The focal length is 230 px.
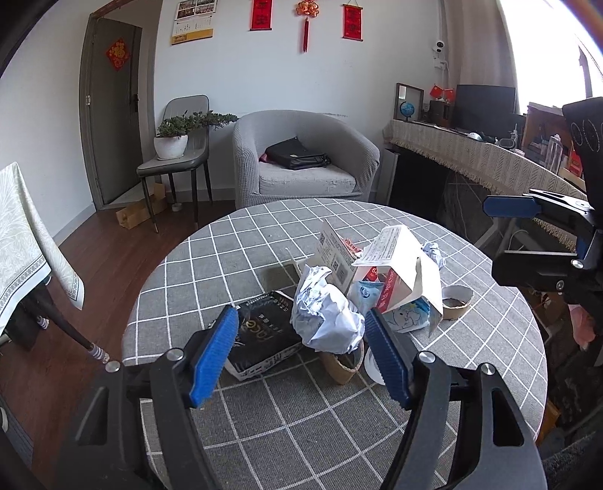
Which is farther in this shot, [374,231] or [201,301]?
[374,231]

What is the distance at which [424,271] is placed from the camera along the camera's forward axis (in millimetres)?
171

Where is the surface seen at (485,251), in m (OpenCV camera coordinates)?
(0.980, 0.011, 0.930)

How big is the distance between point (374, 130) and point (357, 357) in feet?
5.603

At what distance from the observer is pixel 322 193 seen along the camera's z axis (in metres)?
1.081

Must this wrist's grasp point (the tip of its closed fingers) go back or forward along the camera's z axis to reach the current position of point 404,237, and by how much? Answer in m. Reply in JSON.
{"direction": "forward", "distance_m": 0.056}

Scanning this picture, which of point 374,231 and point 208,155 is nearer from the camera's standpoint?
point 374,231

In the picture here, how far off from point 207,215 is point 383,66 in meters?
1.659

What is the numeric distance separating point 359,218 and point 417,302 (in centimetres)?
20.5

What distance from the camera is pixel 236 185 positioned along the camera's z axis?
1.013m

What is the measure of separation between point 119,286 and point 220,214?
2.676 feet

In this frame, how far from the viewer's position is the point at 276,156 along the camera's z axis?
122.2 centimetres

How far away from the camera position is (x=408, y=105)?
1.270 meters

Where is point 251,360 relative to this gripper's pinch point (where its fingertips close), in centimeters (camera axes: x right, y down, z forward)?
(-3.1, 3.7, 0.6)

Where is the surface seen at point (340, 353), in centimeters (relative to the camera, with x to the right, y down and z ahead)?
(2.5, 6.5, 13.3)

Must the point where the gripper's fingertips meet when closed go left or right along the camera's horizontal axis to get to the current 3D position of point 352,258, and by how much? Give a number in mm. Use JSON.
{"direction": "right", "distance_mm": 44}

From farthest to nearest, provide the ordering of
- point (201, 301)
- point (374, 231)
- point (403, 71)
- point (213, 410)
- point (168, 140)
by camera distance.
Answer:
point (403, 71) > point (168, 140) > point (374, 231) > point (201, 301) > point (213, 410)

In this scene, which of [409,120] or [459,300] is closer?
[459,300]

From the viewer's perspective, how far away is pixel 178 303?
0.196 meters

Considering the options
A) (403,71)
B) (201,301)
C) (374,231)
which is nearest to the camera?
(201,301)

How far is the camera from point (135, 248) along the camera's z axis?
44.30 inches

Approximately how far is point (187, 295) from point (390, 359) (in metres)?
0.195

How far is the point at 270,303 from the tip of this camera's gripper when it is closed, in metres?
0.058

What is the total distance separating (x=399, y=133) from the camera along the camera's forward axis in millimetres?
1331

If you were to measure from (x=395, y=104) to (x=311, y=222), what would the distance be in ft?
5.216

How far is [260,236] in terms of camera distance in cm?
30.2

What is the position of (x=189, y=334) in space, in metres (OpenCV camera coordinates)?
(-0.092, 0.071, 0.170)
